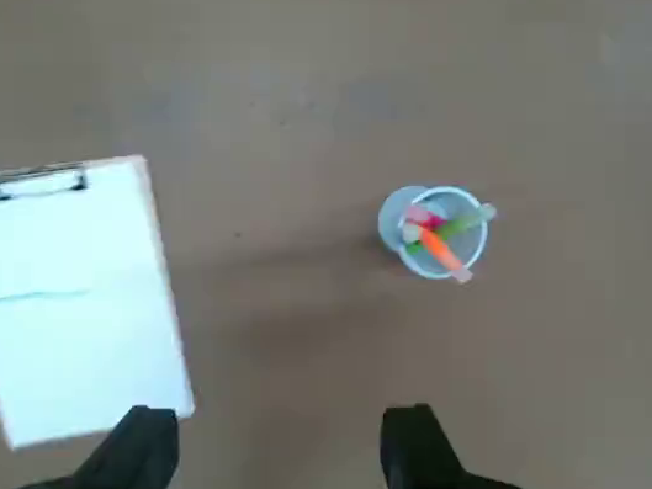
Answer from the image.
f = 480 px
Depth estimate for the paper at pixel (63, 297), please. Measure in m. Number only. 0.517
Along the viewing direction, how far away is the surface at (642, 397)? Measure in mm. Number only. 640
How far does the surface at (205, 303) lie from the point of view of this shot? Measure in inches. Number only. 21.3
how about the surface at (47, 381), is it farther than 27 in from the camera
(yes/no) No
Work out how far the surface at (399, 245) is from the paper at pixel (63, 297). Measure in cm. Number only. 37.2
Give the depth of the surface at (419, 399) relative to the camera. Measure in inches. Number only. 23.6
